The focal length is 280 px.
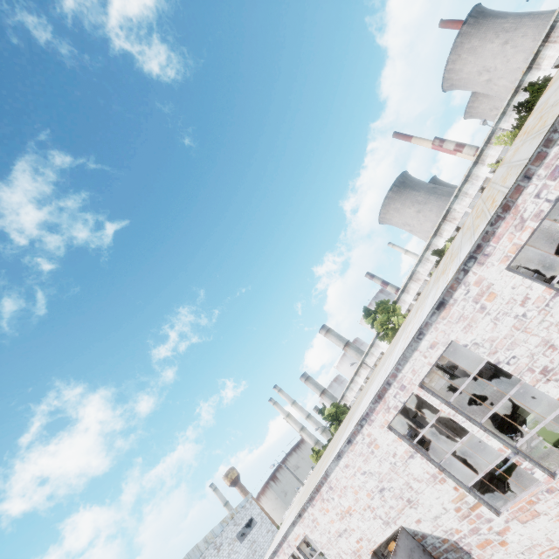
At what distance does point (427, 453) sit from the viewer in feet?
27.0

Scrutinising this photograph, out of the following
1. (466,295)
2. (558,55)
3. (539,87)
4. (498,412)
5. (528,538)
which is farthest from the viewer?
(558,55)

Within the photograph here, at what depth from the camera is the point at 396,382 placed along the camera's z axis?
8.06 metres

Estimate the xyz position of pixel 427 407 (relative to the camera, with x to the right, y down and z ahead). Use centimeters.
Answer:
(592, 512, 1118)

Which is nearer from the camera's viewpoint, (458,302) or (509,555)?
(458,302)

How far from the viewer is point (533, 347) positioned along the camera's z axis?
19.3 ft

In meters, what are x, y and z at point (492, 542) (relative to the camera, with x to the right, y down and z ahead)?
(5.67, 7.02, 7.45)

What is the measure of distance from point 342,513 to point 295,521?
3473 mm

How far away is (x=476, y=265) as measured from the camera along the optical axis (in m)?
6.17

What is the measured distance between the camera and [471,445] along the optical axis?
10.2m

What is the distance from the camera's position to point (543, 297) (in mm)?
5598

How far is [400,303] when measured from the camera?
41.5 m

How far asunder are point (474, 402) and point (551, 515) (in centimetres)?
1250

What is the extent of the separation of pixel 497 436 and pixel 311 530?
32.6 ft

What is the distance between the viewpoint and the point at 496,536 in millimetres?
7340

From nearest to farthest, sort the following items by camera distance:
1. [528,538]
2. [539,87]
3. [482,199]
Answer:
[528,538] → [482,199] → [539,87]

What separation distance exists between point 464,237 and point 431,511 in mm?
8271

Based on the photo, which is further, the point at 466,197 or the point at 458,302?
the point at 466,197

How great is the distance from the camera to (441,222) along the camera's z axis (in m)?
35.7

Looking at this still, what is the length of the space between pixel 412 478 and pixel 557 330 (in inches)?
236

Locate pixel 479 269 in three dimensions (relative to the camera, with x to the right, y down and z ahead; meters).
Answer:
(4.40, -0.22, 6.16)

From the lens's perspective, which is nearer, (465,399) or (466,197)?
(465,399)

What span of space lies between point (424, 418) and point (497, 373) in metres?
6.52
